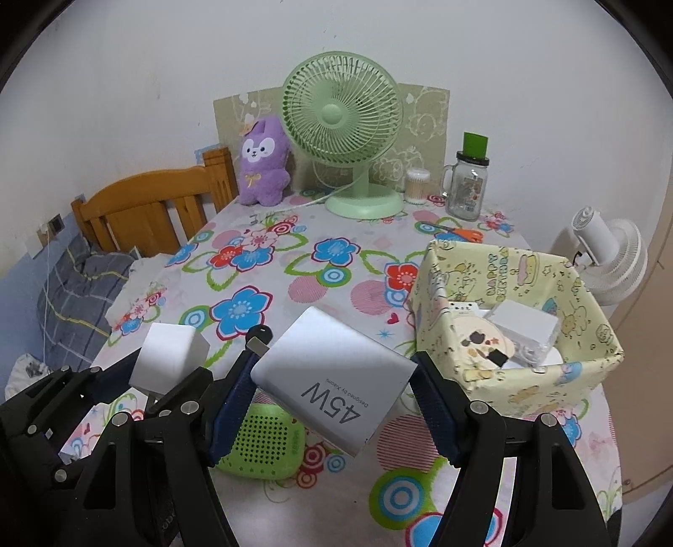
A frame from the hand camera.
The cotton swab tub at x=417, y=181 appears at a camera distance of 518 mm.
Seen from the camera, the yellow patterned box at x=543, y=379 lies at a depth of 124 mm.
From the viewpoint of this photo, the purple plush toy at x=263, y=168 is 527 mm away.
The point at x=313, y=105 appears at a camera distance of 338 mm.
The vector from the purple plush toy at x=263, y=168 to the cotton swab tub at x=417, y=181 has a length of 346 mm.
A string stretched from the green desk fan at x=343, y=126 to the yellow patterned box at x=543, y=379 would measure 409 mm.
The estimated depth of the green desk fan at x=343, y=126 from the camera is 352 mm.
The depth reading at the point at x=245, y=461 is 174 mm.
